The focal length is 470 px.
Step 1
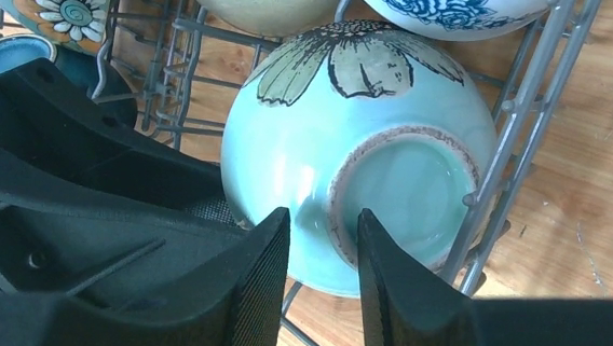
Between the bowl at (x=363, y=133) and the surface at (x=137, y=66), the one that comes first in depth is the bowl at (x=363, y=133).
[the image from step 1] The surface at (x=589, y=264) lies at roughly 20 cm from the camera.
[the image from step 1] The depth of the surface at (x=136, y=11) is 38 cm.
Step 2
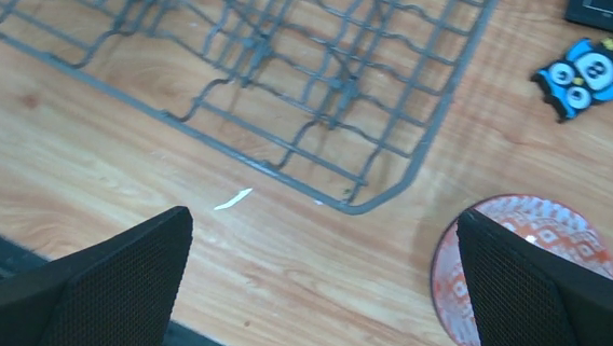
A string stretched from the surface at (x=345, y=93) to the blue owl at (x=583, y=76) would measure 19 cm.
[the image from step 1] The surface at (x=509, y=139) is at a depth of 13 cm.
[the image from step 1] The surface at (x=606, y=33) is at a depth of 18 cm.
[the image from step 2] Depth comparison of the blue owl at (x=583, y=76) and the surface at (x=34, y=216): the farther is the surface at (x=34, y=216).
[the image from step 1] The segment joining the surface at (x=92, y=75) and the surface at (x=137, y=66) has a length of 5 cm.
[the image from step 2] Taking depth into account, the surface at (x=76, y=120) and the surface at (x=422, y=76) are 30 cm apart.
